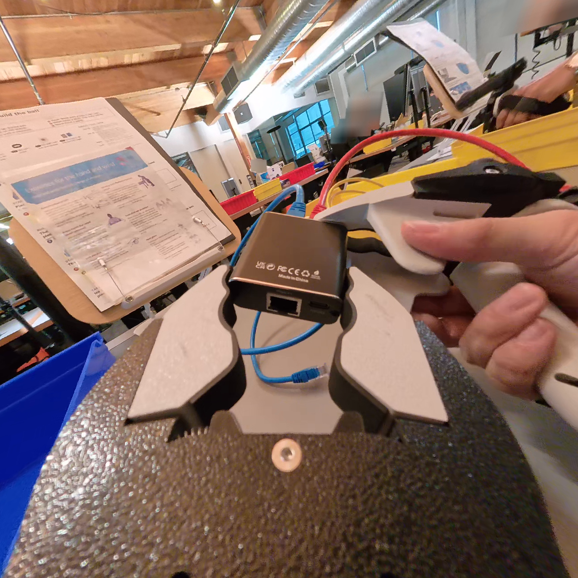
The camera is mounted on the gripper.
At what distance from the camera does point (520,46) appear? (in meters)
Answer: 4.39
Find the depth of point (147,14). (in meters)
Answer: 3.39
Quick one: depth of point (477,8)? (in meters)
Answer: 4.97
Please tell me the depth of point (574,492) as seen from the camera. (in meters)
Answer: 0.12
